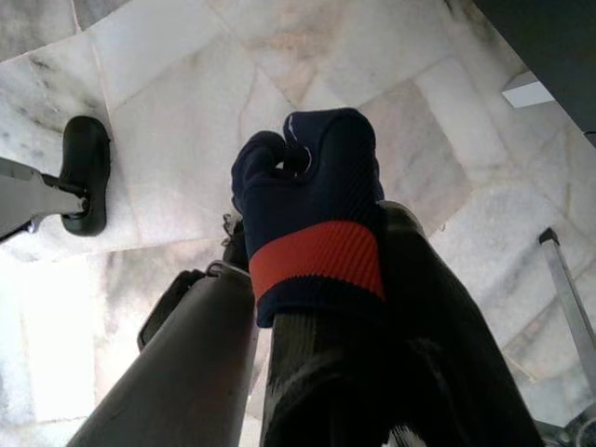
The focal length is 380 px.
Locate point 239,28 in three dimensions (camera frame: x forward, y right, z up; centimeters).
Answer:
(59.1, -9.3, 30.2)

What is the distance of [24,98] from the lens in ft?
1.961

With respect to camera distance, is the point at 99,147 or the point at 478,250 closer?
the point at 99,147

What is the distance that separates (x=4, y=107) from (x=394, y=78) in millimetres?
631

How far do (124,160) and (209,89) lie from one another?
184mm

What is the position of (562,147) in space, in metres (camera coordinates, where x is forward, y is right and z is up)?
(0.661, 0.464, 0.128)

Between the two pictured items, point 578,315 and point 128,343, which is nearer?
point 578,315

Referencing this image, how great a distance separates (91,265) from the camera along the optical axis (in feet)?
2.149

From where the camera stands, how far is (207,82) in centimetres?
60.4

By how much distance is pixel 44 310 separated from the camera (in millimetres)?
671

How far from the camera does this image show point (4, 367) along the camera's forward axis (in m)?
0.696

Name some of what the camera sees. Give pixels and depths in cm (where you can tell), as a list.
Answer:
- pale marble floor (169,122): 61.2 cm
- red band (318,256)

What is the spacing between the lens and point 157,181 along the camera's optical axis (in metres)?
0.629

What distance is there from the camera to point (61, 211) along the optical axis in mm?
540

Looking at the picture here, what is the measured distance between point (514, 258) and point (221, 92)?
60.3cm

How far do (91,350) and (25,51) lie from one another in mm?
514

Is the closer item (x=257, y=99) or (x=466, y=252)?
(x=257, y=99)

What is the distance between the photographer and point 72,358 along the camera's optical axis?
0.693 meters
